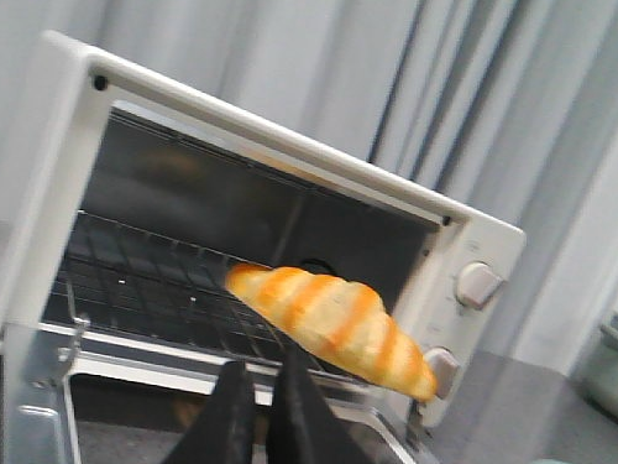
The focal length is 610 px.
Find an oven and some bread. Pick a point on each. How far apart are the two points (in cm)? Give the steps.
Oven: at (171, 206), depth ≈ 54.7 cm
Bread: at (335, 317), depth ≈ 38.8 cm
Difference across the image ≈ 15.1 cm
Depth difference = 54.7 − 38.8 = 15.9 cm
Straight-line distance = √(difference across the image² + depth difference²) = √(15.1² + 15.9²) = 21.9 cm
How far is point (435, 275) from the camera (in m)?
0.452
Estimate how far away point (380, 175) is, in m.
0.401
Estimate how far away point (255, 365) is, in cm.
43.7
